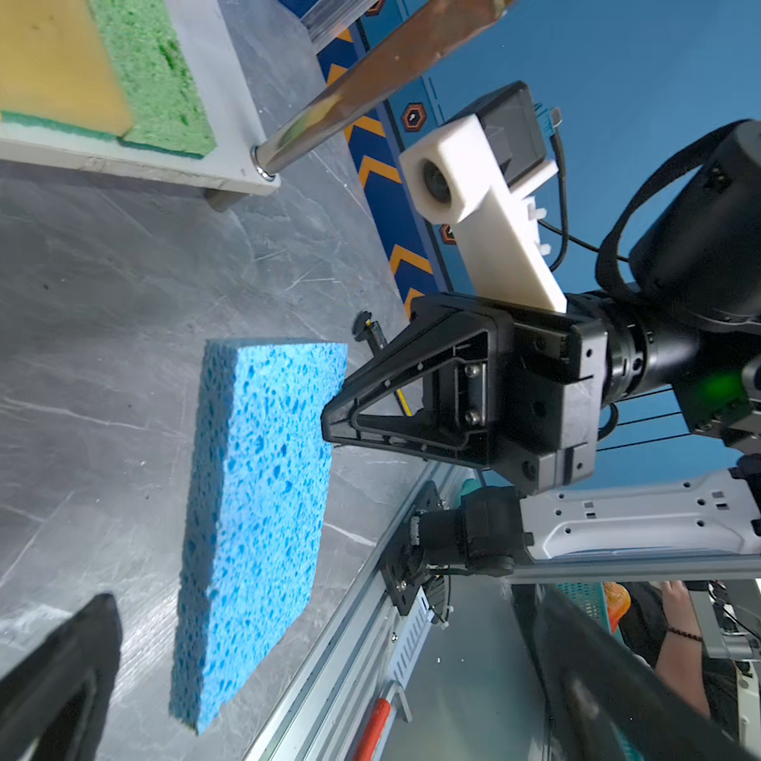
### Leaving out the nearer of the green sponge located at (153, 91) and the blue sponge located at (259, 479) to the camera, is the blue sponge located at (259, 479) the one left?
no

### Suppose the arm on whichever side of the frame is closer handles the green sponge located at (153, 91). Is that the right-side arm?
no

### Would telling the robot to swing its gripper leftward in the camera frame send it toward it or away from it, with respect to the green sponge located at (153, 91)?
toward it

